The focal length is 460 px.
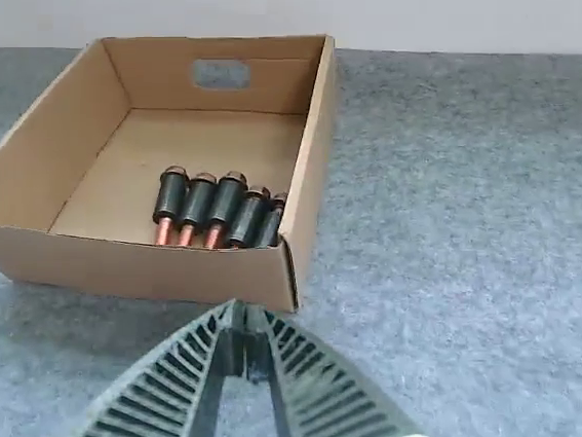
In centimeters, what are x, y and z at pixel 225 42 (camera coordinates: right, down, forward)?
(-4.9, -13.3, 35.6)

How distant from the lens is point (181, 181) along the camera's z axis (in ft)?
1.07

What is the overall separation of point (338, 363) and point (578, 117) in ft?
1.10

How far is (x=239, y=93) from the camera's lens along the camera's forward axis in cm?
38.7

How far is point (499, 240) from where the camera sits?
278 mm

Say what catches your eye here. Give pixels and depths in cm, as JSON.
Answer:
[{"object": "box", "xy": [126, 270], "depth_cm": 26.0}]

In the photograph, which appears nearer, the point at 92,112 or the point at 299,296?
the point at 299,296

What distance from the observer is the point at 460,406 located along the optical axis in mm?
217

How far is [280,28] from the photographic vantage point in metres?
0.45

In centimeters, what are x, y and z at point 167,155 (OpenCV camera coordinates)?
(-9.9, -5.0, 37.8)

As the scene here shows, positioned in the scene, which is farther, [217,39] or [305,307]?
[217,39]

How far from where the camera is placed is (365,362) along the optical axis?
9.38 inches

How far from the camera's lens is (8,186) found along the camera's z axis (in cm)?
30.7

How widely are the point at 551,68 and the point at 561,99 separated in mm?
44

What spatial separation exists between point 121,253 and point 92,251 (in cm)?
1.7

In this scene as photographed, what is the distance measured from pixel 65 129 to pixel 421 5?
1.016 feet

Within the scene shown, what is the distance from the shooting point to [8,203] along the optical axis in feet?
1.00

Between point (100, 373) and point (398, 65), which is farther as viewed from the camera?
point (398, 65)
